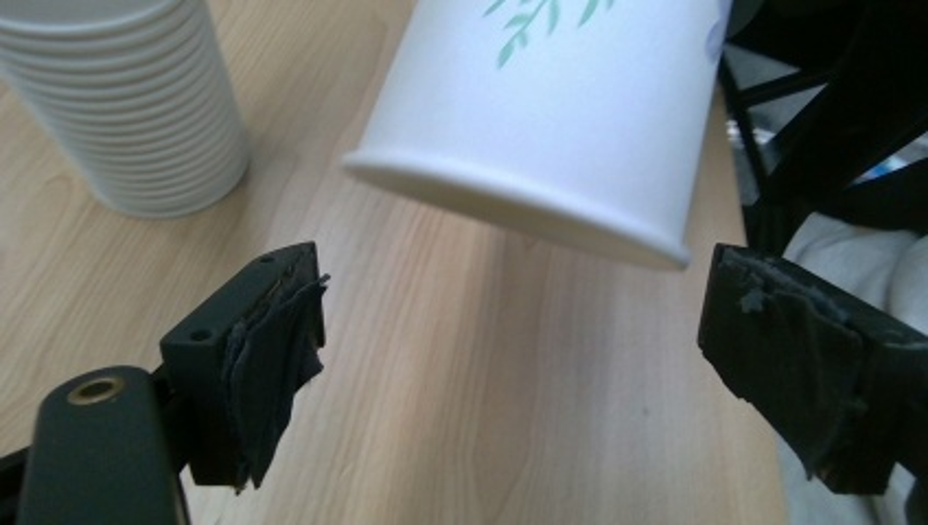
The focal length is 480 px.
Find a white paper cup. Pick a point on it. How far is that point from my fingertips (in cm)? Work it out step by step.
Where the fingertips would meet: at (507, 289), depth ≈ 11.2 cm
White paper cup: at (532, 132), depth ≈ 6.8 cm
Forward = object depth − fingertip depth = 6.8 − 11.2 = -4.4 cm
Right of the fingertips ≈ 0.0 cm
Down from the fingertips ≈ -2.5 cm
Distance = √(forward² + right² + down²) = √((-4.4)² + 0.0² + (-2.5)²) = 5.1 cm
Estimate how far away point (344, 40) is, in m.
0.301
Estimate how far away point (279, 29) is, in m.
0.296
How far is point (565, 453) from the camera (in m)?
0.194
